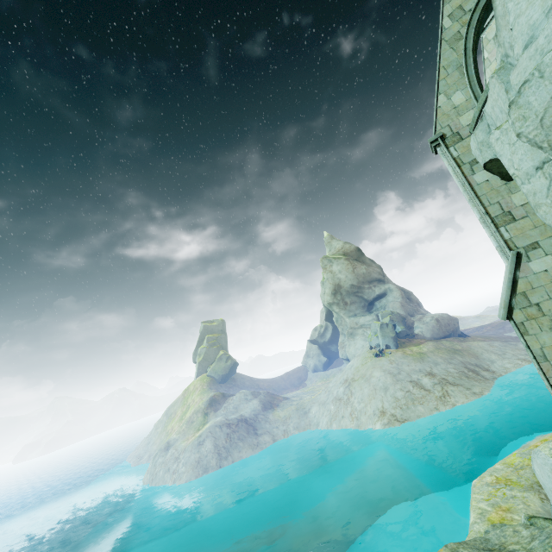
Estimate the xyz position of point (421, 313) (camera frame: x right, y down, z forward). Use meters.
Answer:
(24.80, 6.40, 47.09)

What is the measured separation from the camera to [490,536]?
704 cm

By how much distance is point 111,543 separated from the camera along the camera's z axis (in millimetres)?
32812

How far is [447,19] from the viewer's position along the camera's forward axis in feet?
32.9

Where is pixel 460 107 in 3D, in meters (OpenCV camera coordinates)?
(6.43, -5.89, 9.63)

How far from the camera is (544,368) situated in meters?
8.05

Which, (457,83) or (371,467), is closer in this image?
(457,83)

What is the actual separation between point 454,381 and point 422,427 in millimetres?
7550

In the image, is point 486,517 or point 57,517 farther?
point 57,517

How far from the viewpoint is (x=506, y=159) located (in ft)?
17.6

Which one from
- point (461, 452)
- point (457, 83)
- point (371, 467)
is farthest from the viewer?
point (371, 467)

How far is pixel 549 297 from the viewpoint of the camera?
8.08 metres

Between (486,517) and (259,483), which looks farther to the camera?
(259,483)

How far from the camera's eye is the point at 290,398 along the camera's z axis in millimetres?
50781

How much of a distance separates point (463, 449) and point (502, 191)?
1010 inches

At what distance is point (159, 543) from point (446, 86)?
4174 centimetres

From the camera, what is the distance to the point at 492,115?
259 inches

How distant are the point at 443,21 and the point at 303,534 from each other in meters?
34.7

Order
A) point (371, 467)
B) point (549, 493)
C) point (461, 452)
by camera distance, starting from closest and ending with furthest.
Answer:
1. point (549, 493)
2. point (461, 452)
3. point (371, 467)

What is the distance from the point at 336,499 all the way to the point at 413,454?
8.09 metres

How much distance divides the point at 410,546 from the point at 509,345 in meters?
37.0

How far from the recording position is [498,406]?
27.3 metres

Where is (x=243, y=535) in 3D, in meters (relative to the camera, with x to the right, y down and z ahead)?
(-3.04, 24.33, 25.91)
